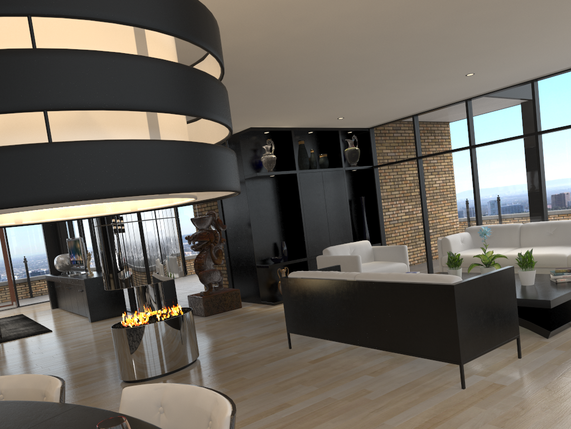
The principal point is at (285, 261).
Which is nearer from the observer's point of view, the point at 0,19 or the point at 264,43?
the point at 0,19

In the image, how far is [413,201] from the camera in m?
8.48

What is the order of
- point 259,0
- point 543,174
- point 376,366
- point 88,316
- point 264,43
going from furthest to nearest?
point 88,316 > point 543,174 > point 376,366 > point 264,43 > point 259,0

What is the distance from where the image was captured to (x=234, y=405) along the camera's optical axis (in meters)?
1.57

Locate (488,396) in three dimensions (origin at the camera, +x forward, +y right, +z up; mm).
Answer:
(3305, 1365, -902)

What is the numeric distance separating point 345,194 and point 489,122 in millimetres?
2537

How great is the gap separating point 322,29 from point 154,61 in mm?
3563

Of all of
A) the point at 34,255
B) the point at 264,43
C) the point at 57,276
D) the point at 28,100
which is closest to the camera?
the point at 28,100

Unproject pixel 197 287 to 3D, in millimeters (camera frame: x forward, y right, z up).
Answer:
(8202, -1473, -427)

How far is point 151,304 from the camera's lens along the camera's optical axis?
478 centimetres

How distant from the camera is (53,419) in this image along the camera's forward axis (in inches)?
67.9

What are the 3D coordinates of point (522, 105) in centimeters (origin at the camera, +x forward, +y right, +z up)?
(678, 326, 215)

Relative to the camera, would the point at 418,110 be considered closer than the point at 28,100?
No

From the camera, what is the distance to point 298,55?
4304mm

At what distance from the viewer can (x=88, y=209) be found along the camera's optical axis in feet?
2.46

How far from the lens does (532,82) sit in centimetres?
657

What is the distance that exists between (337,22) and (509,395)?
2.91 metres

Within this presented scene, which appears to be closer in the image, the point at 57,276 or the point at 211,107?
the point at 211,107

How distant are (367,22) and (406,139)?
4.87m

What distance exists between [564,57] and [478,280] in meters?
3.65

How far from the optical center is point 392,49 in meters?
4.50

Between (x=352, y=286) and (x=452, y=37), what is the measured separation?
2386 mm

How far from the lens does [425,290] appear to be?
3602 mm
